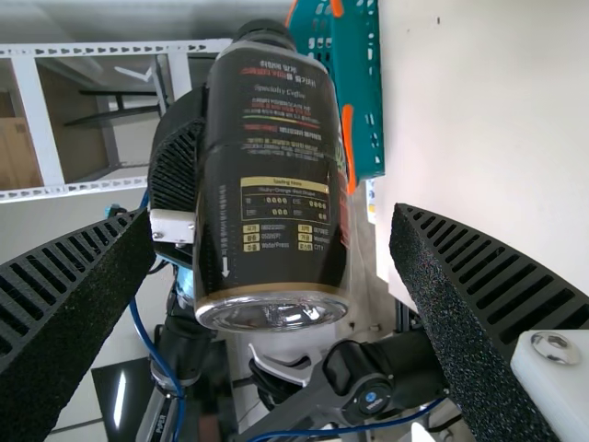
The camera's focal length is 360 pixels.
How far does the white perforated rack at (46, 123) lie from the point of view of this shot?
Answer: About 0.979 m
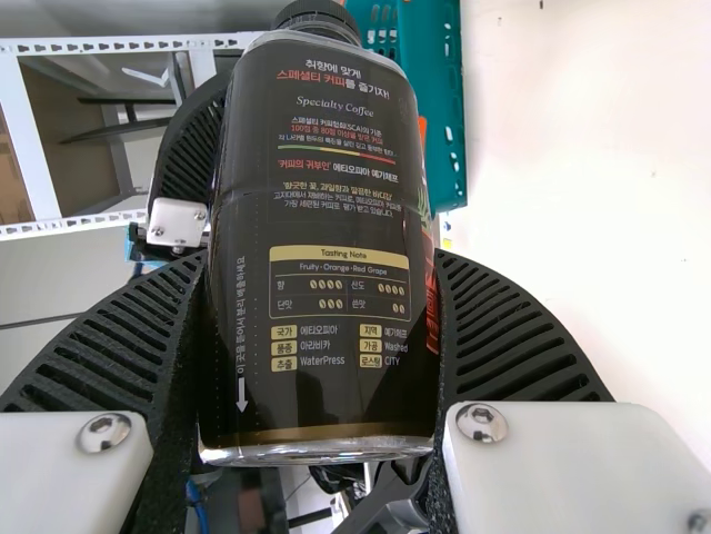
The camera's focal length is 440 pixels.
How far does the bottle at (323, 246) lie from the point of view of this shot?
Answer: About 0.094 m
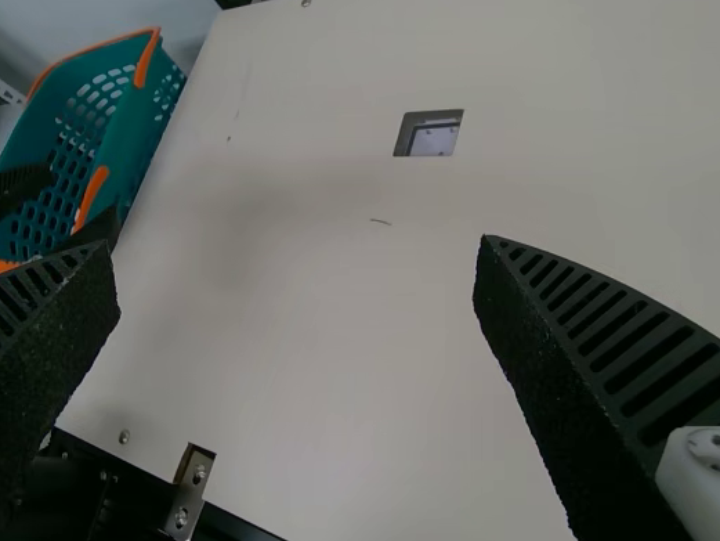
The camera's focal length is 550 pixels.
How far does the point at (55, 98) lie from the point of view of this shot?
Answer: About 0.855 m
